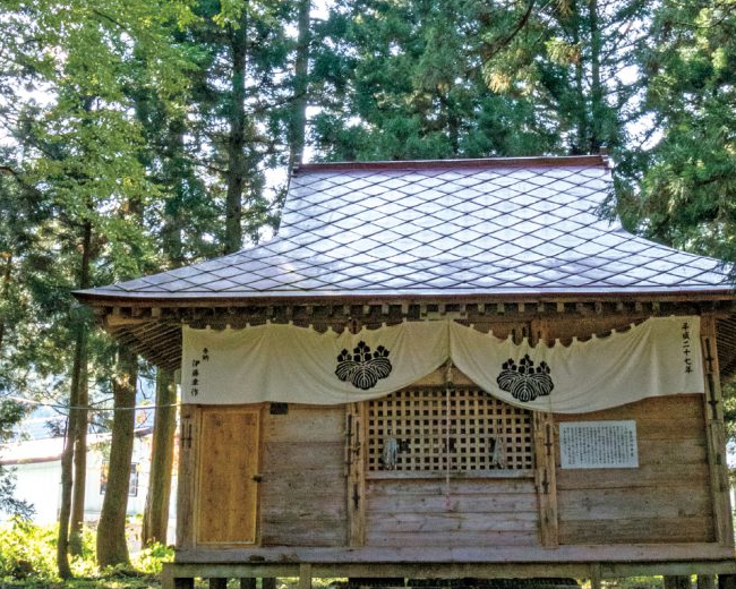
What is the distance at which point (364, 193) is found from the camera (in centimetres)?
1428

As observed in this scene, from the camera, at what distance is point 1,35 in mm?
13983

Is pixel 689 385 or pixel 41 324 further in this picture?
pixel 41 324

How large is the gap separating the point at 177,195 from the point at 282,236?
27.2 ft

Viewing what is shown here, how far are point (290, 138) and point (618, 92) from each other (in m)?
7.76

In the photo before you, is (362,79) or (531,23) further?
(362,79)

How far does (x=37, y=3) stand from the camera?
13.4m

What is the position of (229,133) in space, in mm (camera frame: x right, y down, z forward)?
(-3121, -3659, 22516)

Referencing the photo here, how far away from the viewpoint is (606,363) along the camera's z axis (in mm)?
10651

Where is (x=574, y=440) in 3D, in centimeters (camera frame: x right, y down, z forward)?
(230, 162, 1072)

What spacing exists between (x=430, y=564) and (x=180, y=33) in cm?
1614

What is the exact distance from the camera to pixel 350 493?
35.5 feet

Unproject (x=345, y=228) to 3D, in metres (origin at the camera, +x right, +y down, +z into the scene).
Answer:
(-0.28, -0.87, 12.97)

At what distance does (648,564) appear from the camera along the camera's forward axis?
400 inches

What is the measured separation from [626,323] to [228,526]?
16.3 feet

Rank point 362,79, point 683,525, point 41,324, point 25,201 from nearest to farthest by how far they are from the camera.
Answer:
1. point 683,525
2. point 25,201
3. point 41,324
4. point 362,79

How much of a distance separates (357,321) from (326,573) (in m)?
2.79

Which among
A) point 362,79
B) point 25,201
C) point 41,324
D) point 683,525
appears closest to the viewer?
point 683,525

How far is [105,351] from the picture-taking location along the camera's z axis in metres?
19.5

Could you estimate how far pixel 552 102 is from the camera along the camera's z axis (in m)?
22.7

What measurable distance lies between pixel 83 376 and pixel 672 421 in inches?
465

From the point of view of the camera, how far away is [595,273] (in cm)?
1071

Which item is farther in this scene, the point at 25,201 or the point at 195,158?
the point at 195,158
